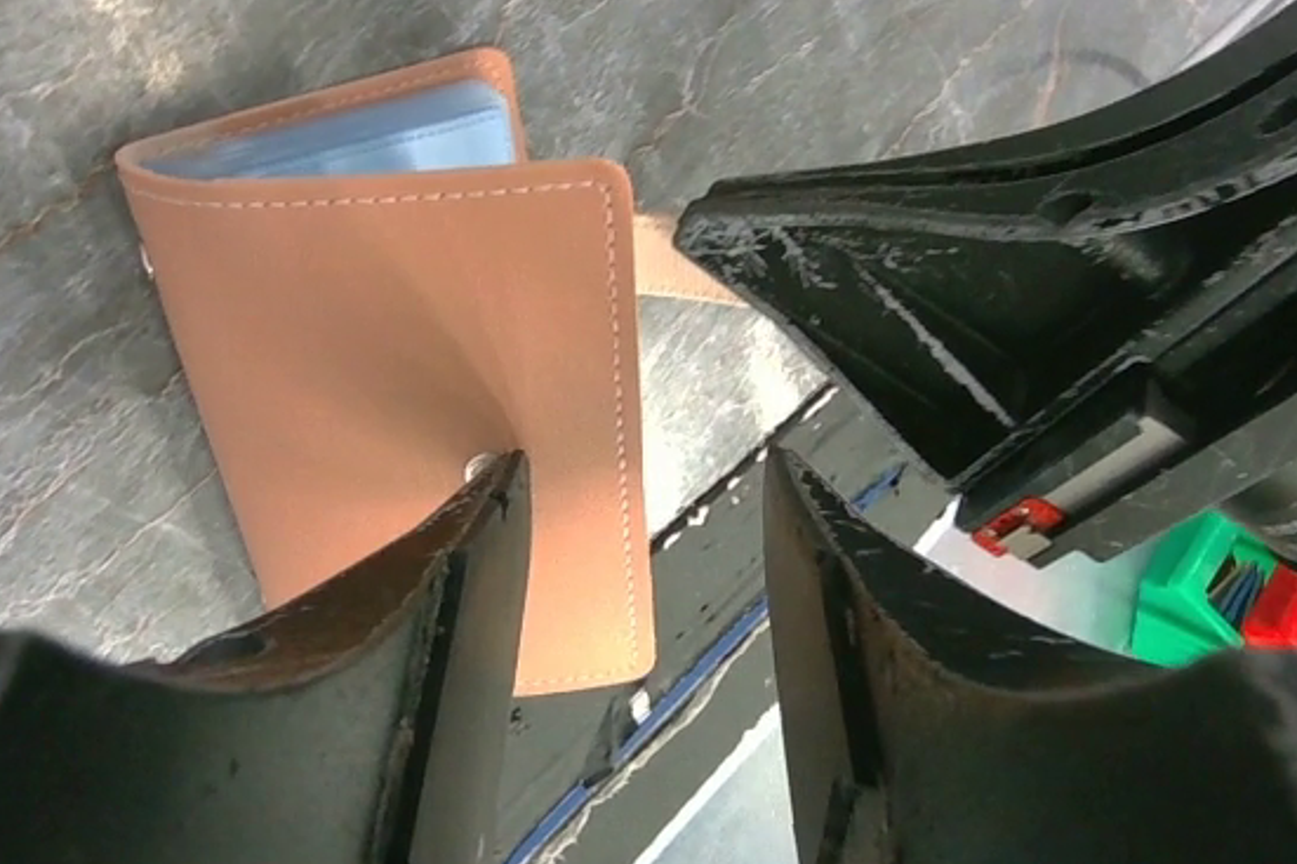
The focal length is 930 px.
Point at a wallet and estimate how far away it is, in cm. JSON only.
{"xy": [398, 300], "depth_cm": 13.7}
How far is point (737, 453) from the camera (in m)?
0.29
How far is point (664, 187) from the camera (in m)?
0.23
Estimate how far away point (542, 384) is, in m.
0.14
